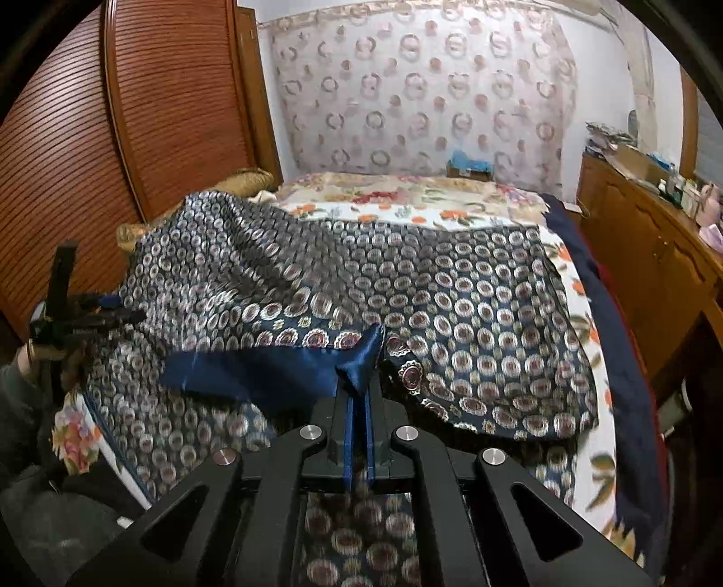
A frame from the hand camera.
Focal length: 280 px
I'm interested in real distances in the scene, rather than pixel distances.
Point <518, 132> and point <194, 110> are 2.1 m apart.
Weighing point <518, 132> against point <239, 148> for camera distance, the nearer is point <239, 148>.
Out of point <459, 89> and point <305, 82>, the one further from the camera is point <305, 82>.
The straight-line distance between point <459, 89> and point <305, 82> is 1.2 m.
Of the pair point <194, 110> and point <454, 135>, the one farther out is point <454, 135>.
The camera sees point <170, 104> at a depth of 0.7 m.
